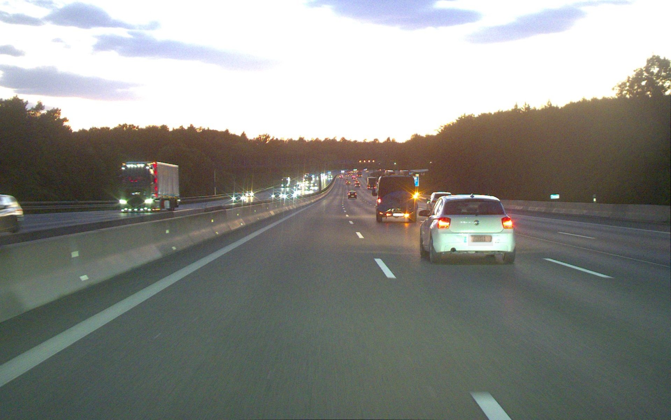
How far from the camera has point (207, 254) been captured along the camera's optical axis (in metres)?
27.9

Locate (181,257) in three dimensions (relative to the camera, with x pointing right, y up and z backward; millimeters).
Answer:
(-3324, -1126, -26181)

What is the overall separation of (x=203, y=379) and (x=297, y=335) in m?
2.93

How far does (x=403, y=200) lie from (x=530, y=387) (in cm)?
4818

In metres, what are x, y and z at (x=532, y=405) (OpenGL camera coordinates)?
(1.41, -1.40, -8.49)

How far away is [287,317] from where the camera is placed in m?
14.3

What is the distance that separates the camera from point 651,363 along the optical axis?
10.6 metres

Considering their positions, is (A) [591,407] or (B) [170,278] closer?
(A) [591,407]

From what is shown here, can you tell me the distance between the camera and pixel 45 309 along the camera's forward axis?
14.8 meters

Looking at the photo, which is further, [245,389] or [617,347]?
[617,347]

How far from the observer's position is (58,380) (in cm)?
953

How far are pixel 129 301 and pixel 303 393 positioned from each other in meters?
7.53

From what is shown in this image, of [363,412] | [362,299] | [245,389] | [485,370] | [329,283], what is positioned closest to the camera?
[363,412]

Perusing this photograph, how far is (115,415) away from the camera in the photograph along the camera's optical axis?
804 cm

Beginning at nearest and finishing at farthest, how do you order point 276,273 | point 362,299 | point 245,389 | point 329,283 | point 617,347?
point 245,389 < point 617,347 < point 362,299 < point 329,283 < point 276,273

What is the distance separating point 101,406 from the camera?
8423 millimetres

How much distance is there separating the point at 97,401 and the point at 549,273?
14192mm

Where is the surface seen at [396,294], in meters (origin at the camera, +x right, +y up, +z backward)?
(0.92, -1.28, -17.43)

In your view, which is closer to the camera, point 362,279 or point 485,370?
point 485,370

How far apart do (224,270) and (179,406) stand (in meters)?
14.0

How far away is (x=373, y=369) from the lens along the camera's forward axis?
10.2m

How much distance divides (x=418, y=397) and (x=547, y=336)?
13.4 ft

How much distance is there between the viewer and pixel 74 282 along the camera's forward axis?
16995mm
